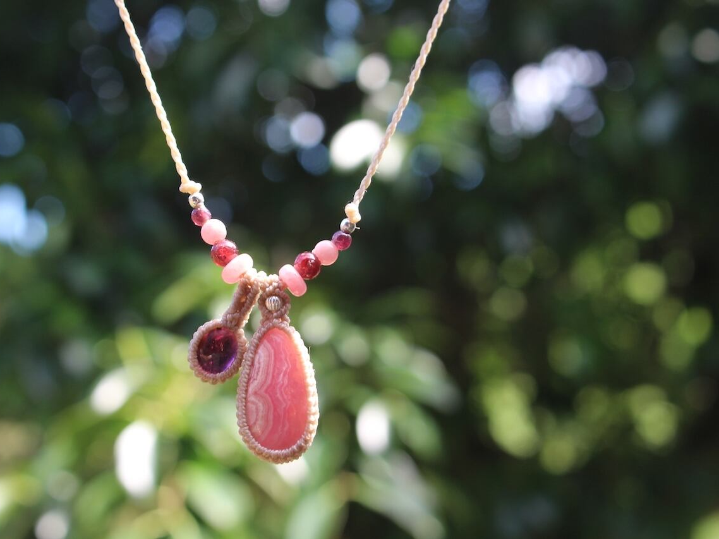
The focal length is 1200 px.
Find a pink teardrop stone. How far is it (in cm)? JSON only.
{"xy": [277, 392], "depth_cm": 27.7}
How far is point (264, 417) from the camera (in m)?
0.276
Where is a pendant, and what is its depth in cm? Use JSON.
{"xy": [263, 371], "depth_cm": 27.8}
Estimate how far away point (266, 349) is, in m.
0.279
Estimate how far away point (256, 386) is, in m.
0.278
